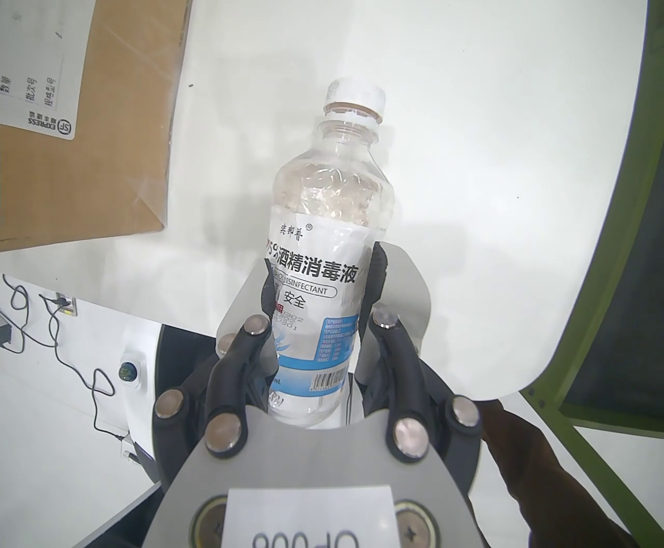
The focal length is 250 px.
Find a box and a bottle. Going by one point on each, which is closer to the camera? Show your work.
Box: at (100, 183), depth ≈ 13.9 cm
Bottle: at (333, 204), depth ≈ 10.7 cm
Depths: 10.7 < 13.9
Answer: bottle
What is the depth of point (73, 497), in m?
1.39
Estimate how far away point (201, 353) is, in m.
0.67
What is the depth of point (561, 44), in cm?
12.3
